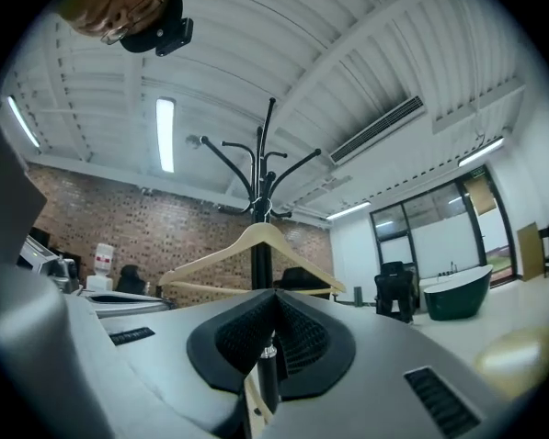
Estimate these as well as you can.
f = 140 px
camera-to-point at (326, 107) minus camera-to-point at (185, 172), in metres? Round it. about -1.1 m
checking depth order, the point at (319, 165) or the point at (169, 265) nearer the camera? the point at (169, 265)
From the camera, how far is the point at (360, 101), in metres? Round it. about 1.5 m
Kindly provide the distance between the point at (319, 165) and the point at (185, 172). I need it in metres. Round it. about 3.0 m
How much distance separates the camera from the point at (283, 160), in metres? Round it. about 2.7 m
